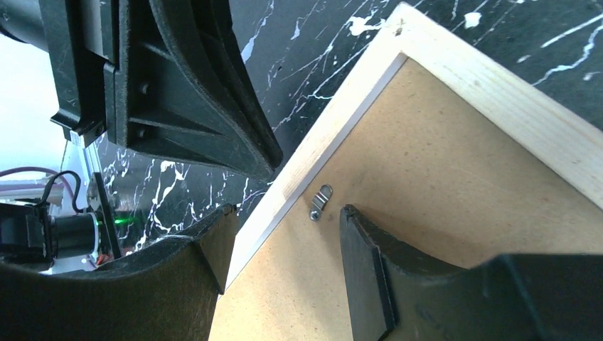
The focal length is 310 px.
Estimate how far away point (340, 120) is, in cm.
14.9
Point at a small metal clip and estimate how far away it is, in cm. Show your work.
Position in the image: (323, 195)
Edge pixels: (311, 219), (328, 185)
Apparent span = sqrt((328 - 311)^2 + (219 - 185)^2) = 38 px
Physical span ≈ 2.2 cm
Distance from the camera = focal length * physical span / apparent span = 310 * 2.2 / 38 = 17.9 cm
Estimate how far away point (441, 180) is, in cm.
12.4
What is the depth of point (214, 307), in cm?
10.9
